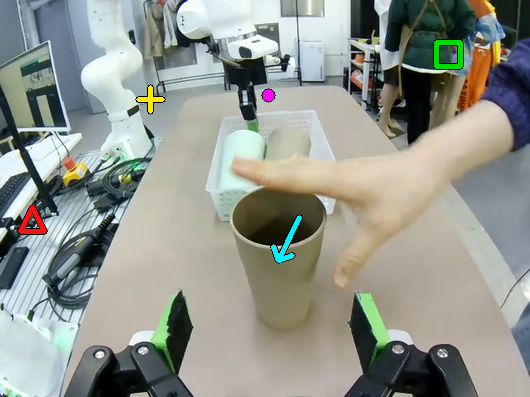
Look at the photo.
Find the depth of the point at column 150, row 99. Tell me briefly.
Maybe 3.662 metres.
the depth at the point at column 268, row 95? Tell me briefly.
The depth is 0.997 metres.
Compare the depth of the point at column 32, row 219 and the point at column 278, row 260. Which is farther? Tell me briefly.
I think the point at column 32, row 219.
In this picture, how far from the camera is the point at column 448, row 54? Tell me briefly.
That's 1.509 metres.
